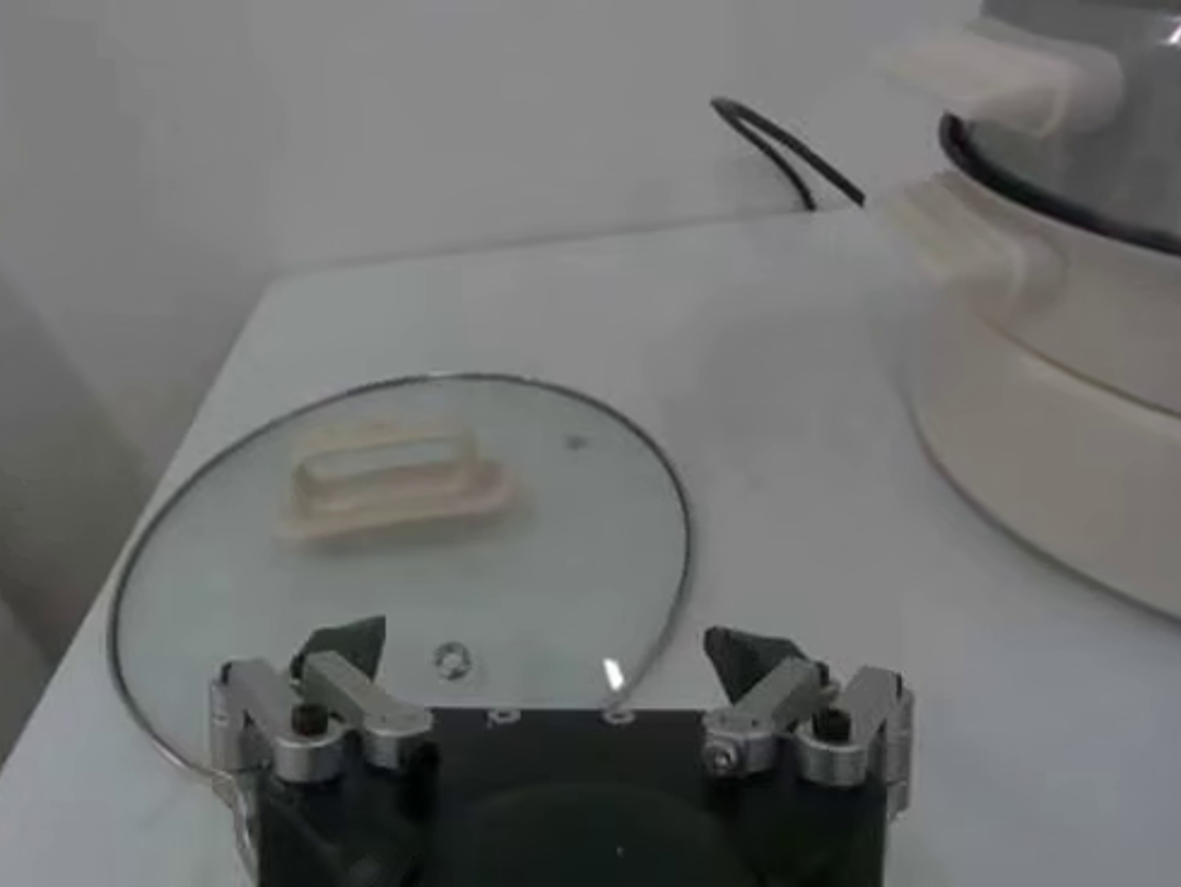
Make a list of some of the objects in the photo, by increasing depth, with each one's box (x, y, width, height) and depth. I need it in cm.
glass pot lid: [108, 374, 584, 397]; 38.2 cm
black power cord: [711, 96, 154, 116]; 60.8 cm

